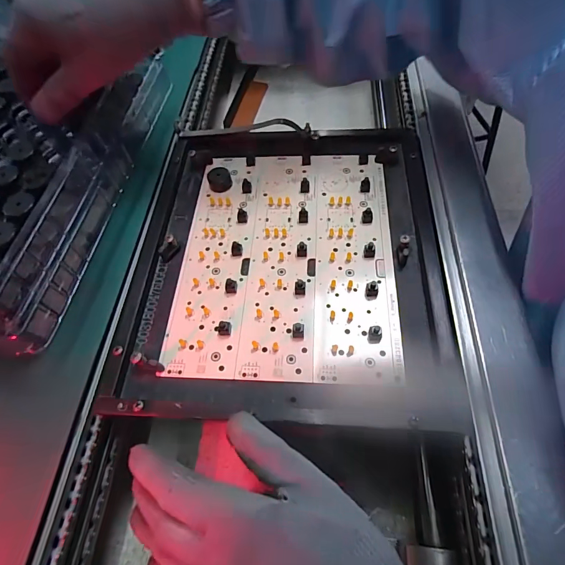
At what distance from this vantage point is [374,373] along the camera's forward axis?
9.46 inches

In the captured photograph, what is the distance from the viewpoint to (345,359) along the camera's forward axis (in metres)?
0.246

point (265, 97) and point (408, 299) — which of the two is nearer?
point (408, 299)

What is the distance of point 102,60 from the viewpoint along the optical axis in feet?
0.835

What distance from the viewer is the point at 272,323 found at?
0.862 feet

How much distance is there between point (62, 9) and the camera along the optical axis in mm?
226

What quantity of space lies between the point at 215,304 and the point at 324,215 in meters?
0.121

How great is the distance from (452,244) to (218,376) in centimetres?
20.4

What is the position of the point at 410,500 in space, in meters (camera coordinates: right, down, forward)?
(0.106, 0.182, 0.298)

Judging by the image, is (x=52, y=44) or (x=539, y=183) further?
(x=52, y=44)

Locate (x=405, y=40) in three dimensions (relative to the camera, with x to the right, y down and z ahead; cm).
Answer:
(9.7, -19.1, 28.3)

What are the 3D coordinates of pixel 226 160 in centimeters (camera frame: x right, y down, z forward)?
(-5.6, -12.1, 35.4)

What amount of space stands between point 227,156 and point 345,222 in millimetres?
140

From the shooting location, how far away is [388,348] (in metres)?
0.247

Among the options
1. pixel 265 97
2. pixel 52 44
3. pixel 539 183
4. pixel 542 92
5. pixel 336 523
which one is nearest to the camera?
pixel 336 523

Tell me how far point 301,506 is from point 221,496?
4.0 cm

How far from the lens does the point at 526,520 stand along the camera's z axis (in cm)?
18.5

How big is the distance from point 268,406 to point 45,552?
0.150 m

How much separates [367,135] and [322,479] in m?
0.298

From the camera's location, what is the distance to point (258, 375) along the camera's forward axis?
0.802 feet

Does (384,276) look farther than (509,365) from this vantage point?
Yes

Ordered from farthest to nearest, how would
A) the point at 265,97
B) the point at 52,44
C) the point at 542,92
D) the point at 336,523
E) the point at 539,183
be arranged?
the point at 265,97
the point at 52,44
the point at 539,183
the point at 542,92
the point at 336,523

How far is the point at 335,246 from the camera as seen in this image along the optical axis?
294 millimetres
